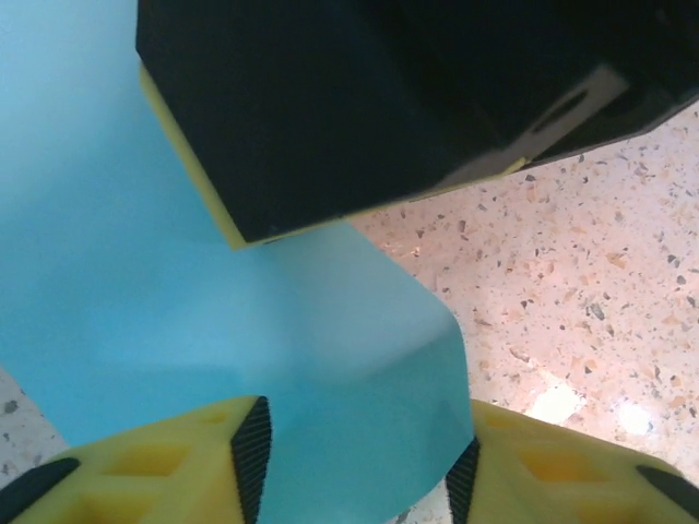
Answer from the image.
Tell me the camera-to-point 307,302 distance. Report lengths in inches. About 4.7 inches.
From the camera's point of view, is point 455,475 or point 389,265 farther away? Point 389,265.
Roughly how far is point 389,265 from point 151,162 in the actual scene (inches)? About 3.0 inches.
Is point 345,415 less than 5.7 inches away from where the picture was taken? Yes.
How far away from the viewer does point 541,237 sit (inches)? About 5.0 inches.
